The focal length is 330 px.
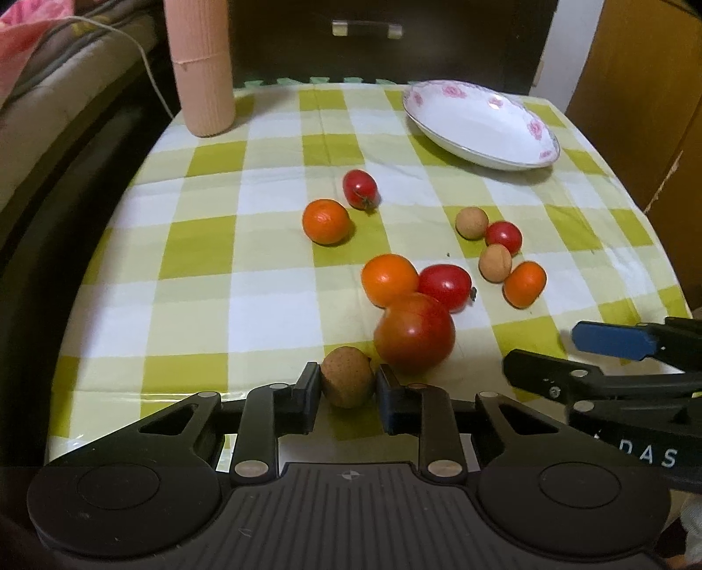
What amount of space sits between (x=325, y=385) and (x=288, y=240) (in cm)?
12.1

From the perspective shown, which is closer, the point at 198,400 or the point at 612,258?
the point at 198,400

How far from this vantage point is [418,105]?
0.327 metres

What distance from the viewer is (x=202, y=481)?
0.053m

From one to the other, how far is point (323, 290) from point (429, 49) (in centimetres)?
39.4

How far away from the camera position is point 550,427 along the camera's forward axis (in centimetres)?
7.0

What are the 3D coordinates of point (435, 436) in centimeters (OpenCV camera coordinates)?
(2.1, 3.5, 7.4)

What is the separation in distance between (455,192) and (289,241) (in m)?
0.156

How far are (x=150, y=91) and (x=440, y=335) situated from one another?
0.462 m

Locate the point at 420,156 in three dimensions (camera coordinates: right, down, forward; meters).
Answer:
(0.069, -0.140, 0.301)

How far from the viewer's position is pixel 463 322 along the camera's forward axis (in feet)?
0.680

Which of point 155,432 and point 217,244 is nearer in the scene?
point 155,432

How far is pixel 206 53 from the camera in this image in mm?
218

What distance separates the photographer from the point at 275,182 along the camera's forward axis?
10.36 inches

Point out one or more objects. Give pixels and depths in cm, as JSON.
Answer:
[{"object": "small brown fruit", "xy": [348, 382], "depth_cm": 14.2}, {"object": "big tomato", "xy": [413, 331], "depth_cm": 16.0}, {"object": "red tomato", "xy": [445, 287], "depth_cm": 19.4}, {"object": "white plate", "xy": [478, 125], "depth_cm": 33.3}]

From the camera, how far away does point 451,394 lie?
179mm

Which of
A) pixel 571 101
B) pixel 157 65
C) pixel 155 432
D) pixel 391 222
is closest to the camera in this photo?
pixel 155 432

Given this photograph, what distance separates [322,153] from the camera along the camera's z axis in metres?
0.291
